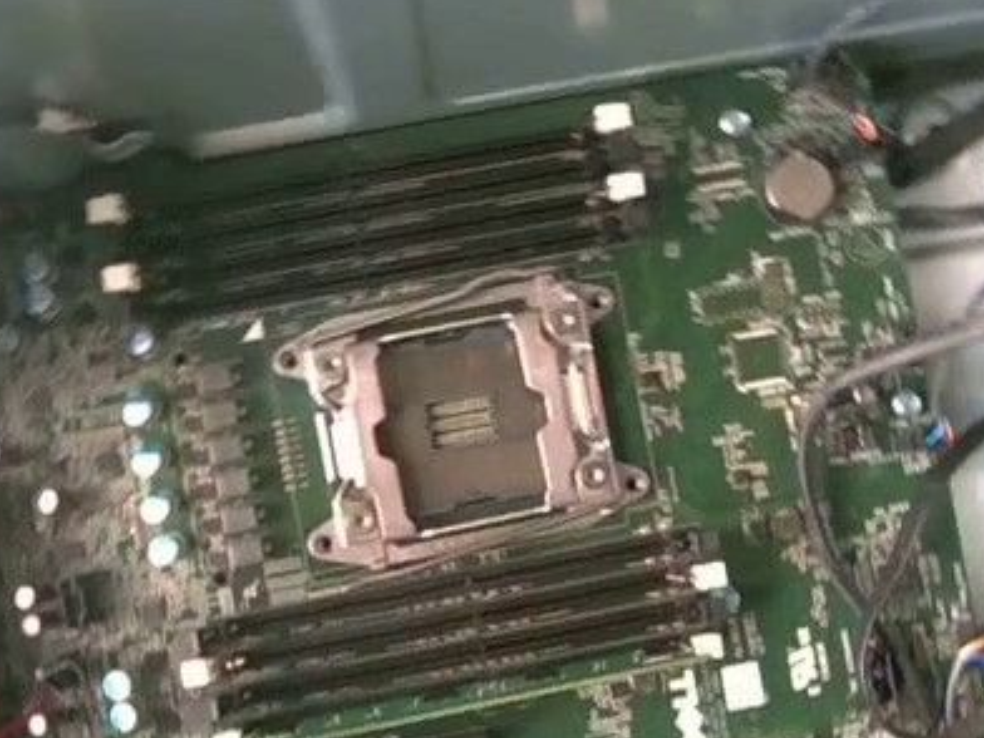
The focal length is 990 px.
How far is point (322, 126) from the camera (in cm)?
29.4
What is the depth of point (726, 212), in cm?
30.3
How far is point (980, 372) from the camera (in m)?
0.315
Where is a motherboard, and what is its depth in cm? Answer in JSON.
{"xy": [360, 470], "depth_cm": 29.0}
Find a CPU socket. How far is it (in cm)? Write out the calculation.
Pixel: (460, 400)
Opposite edges: (322, 448), (600, 392)
Apparent size = √((600 − 322)² + (448 − 392)²) = 284 px
Real size ≈ 8.4 cm
Depth = focal length × real size / apparent size = 990 × 8.4 / 284 = 29.3 cm
